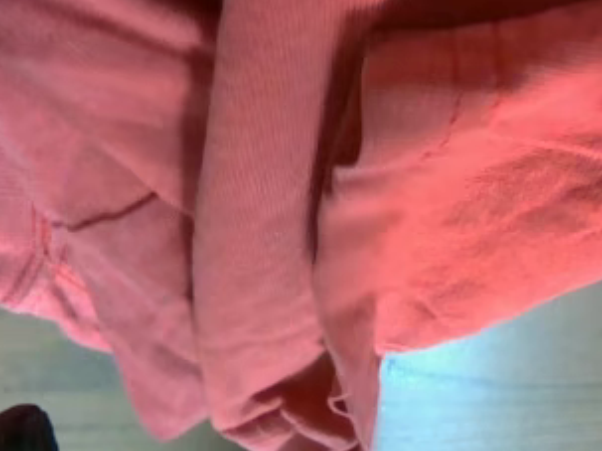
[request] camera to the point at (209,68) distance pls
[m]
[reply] 0.093
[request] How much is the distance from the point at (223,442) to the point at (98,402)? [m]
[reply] 0.056
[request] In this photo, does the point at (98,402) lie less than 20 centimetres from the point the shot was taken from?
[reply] nope
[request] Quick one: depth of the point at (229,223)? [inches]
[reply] 4.3
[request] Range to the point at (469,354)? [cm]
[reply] 22.7
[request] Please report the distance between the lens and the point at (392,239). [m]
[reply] 0.123
